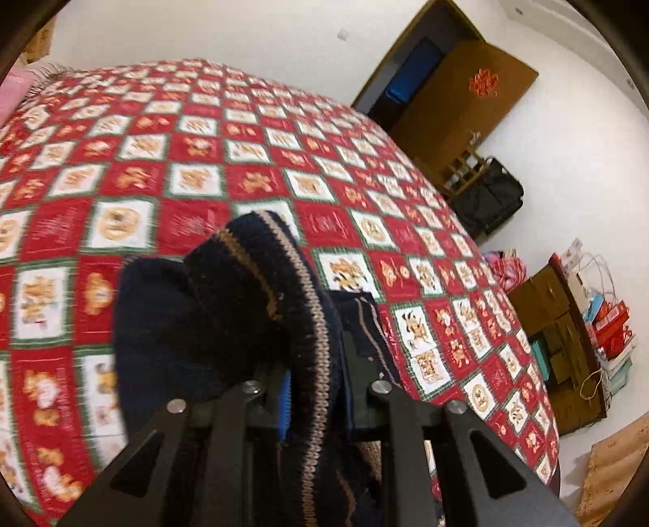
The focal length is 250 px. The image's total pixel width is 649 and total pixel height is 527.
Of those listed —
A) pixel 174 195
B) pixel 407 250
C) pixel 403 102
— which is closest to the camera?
pixel 174 195

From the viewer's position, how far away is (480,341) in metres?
0.413

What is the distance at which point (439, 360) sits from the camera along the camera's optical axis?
1.083 ft

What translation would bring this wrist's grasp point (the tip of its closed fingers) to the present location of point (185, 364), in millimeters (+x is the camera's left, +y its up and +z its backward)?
(105, -35, -40)

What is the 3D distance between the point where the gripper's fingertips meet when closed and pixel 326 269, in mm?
194

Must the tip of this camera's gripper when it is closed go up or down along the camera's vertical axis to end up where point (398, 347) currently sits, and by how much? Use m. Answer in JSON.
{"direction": "down", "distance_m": 0.059}

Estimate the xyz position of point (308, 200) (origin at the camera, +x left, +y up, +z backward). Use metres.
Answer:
(0.014, 0.121, -0.383)

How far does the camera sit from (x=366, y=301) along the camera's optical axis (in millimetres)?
293

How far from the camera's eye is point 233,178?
1.138 feet

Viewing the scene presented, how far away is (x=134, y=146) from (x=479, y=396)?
717 millimetres

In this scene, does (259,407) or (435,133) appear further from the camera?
(435,133)

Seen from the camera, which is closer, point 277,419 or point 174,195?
point 277,419

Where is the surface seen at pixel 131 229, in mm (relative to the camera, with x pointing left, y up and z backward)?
(208, 53, -218)

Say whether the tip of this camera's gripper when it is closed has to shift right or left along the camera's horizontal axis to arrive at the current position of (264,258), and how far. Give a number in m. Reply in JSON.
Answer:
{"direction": "left", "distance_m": 0.023}

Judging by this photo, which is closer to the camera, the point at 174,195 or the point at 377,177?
the point at 174,195

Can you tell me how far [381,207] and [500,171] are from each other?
1.909 m

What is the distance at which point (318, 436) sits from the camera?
77 millimetres

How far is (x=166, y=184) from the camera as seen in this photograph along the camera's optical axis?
0.281 m

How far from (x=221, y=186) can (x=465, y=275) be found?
1.831 feet

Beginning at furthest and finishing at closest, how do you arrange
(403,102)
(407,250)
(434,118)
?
(403,102), (434,118), (407,250)

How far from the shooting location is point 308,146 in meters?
0.519

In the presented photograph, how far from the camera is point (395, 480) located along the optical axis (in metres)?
0.041

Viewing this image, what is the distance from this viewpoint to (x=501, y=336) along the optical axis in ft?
1.520

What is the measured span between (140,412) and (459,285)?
579 mm

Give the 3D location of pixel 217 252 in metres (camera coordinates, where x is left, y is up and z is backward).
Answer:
(0.052, 0.013, -0.121)

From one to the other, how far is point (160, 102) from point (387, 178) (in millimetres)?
622

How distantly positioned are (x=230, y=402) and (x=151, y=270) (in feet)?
0.622
